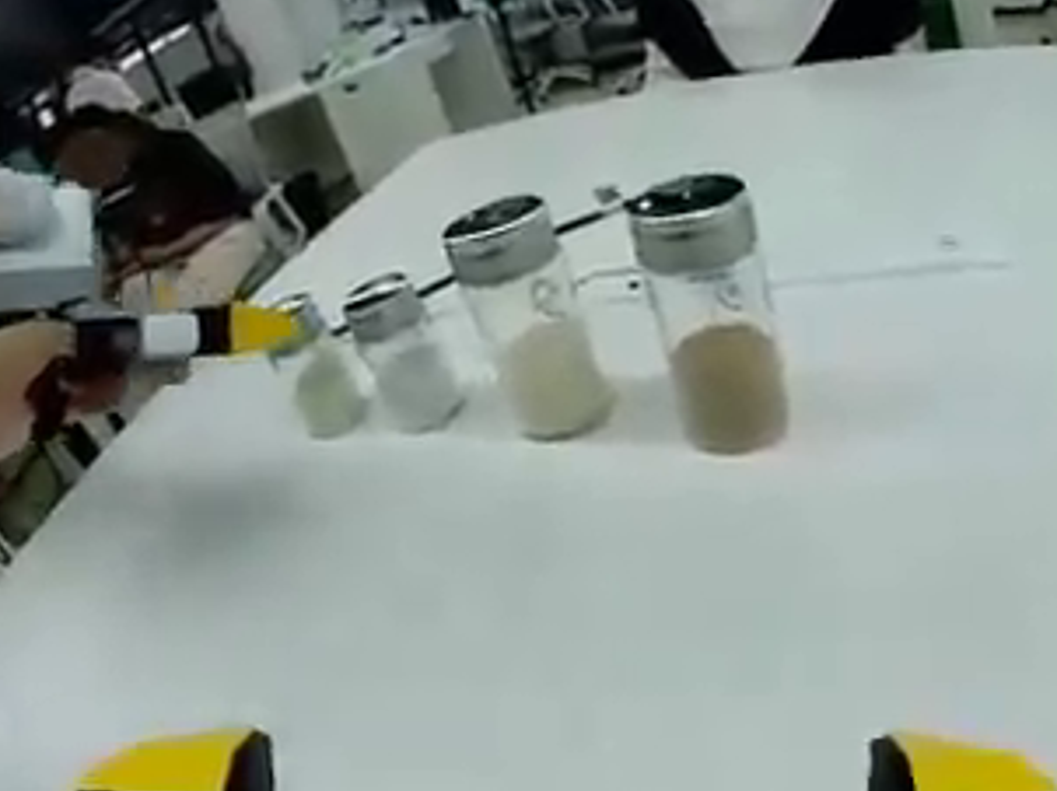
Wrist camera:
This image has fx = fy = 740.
Q: Toward which side of the frame must the seasoning bottle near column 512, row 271 be moved to get to the metal cap near column 698, row 218? Say left or right.
A: right
Q: Is the metal cap near column 698, row 218 narrower than 86 millimetres or not?
A: yes
